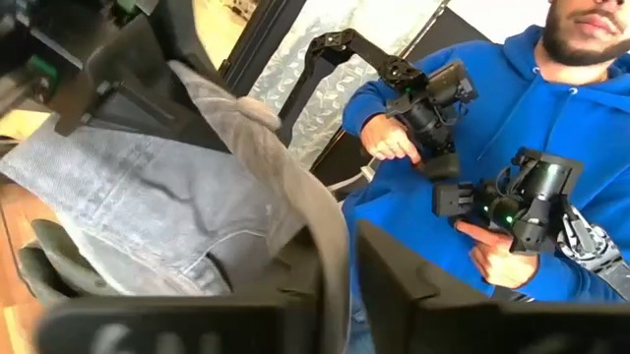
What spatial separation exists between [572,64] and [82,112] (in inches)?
29.20

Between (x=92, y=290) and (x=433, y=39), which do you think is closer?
(x=92, y=290)

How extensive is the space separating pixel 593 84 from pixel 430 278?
743mm

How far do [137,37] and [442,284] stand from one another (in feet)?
0.469

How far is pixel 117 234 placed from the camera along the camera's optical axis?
0.480ft

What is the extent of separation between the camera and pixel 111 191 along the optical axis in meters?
0.147

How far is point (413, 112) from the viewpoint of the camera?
1.944 feet

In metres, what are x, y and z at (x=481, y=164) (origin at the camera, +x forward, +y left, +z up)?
(0.668, -0.347, 0.031)

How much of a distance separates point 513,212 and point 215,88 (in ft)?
1.665

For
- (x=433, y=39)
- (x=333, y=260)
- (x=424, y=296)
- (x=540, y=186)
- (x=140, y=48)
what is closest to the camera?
(x=424, y=296)

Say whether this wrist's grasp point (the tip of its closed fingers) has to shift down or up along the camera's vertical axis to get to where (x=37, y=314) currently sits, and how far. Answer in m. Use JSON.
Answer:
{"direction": "down", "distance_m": 0.147}

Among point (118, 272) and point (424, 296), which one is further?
point (118, 272)

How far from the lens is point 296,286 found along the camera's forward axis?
2.43 inches

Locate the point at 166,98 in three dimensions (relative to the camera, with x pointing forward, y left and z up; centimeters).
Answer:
(13.8, 6.5, 3.5)

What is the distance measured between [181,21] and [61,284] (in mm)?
276

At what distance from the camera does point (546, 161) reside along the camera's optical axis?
1.534 ft

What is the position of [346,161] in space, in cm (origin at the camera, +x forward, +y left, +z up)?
(245.6, -22.9, 13.7)

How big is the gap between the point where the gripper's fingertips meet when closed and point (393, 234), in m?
0.656

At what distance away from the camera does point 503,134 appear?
64.7 cm

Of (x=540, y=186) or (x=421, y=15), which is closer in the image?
(x=540, y=186)

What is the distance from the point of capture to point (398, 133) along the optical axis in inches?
25.20

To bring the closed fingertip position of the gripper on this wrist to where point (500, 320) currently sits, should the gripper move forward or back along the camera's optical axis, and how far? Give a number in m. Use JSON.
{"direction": "back", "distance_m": 0.071}

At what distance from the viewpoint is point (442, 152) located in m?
0.633

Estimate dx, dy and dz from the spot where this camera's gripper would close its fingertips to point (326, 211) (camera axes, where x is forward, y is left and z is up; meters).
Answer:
(-0.018, 0.007, 0.010)

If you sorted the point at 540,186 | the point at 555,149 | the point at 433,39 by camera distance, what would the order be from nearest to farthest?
the point at 540,186, the point at 555,149, the point at 433,39

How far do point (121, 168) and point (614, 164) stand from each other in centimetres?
75.1

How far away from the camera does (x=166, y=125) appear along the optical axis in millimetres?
148
